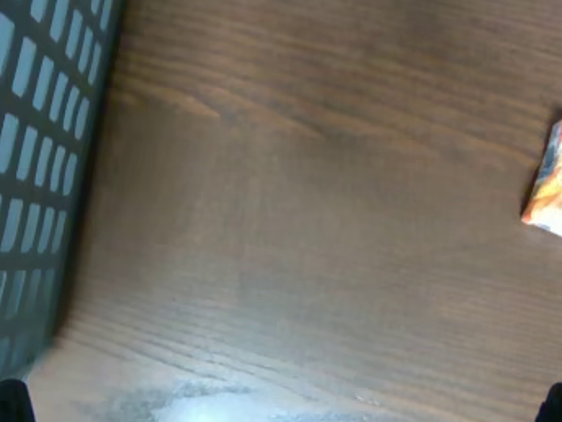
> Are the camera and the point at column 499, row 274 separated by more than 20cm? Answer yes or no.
yes
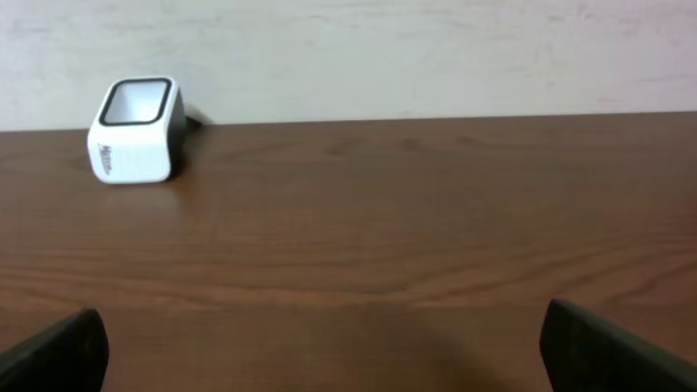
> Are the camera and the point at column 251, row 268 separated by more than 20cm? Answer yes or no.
yes
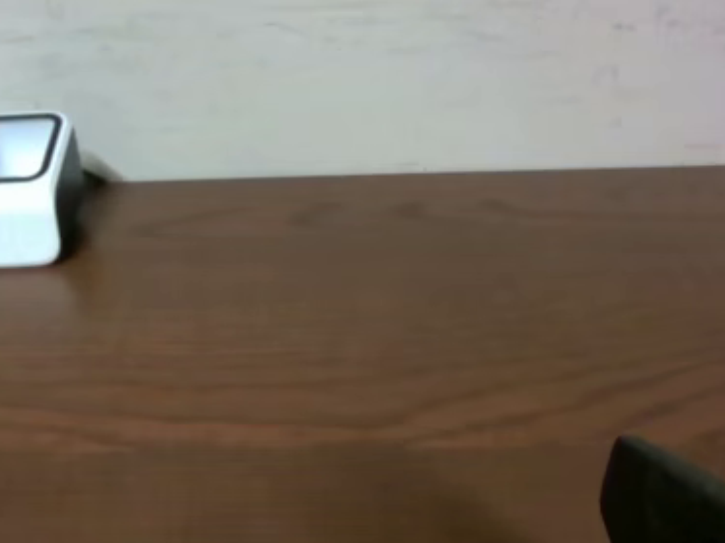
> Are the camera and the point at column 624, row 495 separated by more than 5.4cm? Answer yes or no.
yes
